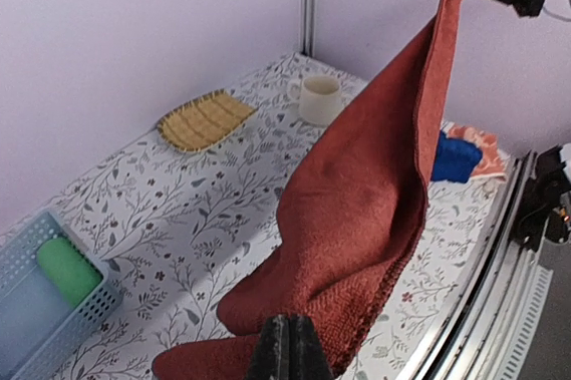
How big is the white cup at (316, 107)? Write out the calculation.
Actual size ≈ 11.7 cm
Opposite edges: (312, 76), (319, 125)
Size in pixels = √((319 - 312)² + (125 - 76)²) = 49 px
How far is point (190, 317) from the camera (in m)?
0.46
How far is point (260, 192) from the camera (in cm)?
63.7
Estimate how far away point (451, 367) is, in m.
0.40
